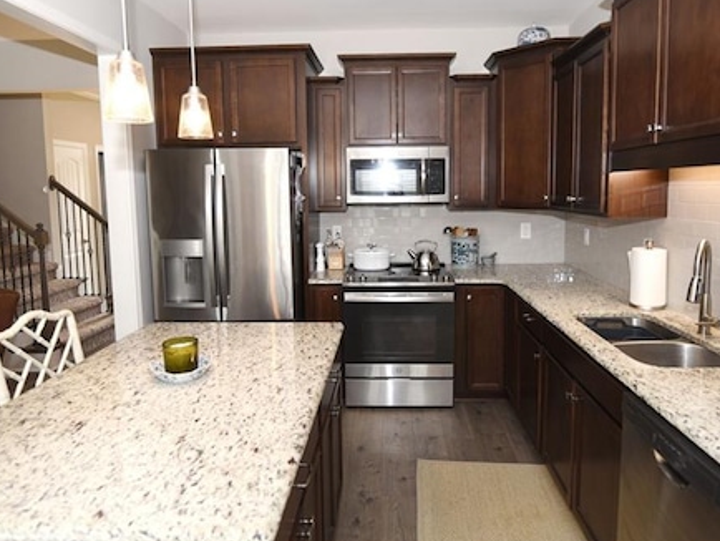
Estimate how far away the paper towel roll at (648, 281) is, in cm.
238.1
